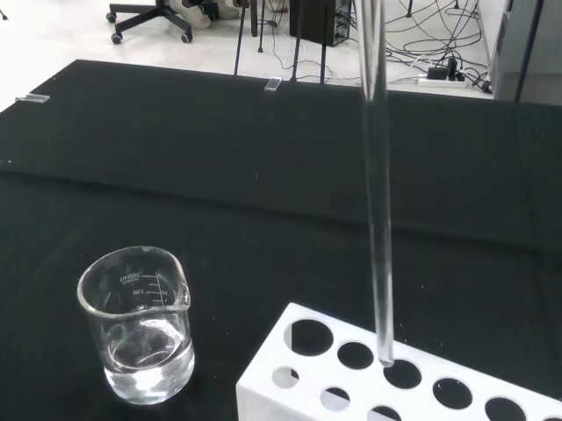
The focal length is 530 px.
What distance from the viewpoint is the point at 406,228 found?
55.7 centimetres

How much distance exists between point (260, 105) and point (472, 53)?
8.016 ft

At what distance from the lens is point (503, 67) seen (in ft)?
7.220

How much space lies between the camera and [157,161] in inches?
25.89

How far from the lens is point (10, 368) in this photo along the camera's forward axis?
0.420 metres

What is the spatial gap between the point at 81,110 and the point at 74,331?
41.6 centimetres

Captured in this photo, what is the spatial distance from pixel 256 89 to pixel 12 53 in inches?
99.92

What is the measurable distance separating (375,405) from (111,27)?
3.269 meters

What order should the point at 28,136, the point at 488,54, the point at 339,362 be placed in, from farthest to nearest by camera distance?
the point at 488,54
the point at 28,136
the point at 339,362

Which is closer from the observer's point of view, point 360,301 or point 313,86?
point 360,301

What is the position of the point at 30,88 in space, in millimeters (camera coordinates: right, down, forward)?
(-1176, -574, 2516)

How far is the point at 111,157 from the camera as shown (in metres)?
0.665

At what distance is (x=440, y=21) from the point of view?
328.0cm

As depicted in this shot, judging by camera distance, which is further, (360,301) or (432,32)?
(432,32)

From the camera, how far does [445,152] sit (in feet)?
2.224

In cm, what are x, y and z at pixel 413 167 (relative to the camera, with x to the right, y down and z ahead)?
(15.6, -5.3, 64.9)

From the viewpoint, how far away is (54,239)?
0.542m

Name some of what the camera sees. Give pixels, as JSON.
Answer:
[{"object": "glass rod", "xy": [378, 194]}]
